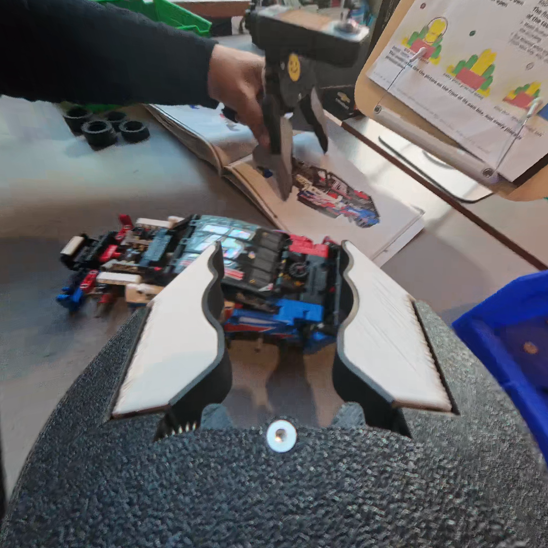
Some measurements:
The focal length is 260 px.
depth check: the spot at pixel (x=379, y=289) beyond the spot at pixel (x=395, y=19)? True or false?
false

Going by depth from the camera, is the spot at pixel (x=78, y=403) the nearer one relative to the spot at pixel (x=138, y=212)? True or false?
true

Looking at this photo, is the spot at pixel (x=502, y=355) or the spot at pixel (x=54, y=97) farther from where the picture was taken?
the spot at pixel (x=54, y=97)

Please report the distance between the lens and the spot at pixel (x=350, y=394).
2.9 inches

